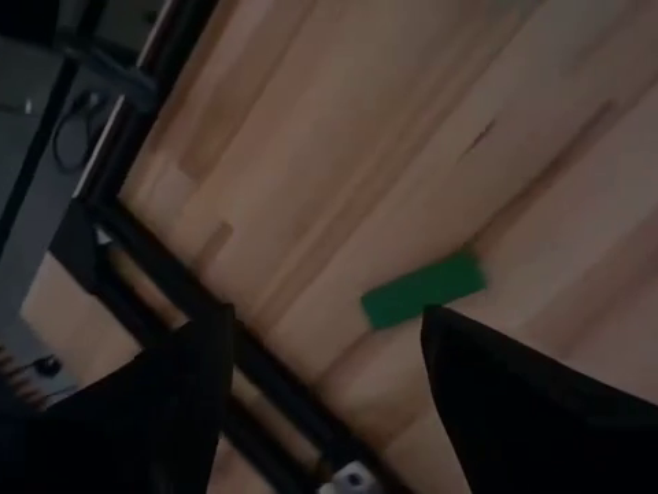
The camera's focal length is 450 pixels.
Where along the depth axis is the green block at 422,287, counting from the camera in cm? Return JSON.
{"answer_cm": 27.1}

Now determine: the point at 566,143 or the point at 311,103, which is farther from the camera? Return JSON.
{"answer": "point at 311,103"}

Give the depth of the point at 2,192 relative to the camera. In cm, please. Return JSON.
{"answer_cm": 160.9}

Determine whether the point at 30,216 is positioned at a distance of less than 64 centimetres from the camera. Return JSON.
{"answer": false}

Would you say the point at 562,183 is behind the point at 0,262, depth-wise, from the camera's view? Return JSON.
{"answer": false}

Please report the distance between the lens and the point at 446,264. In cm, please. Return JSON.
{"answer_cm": 27.1}

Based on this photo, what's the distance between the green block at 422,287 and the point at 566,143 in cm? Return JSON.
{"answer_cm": 10.9}

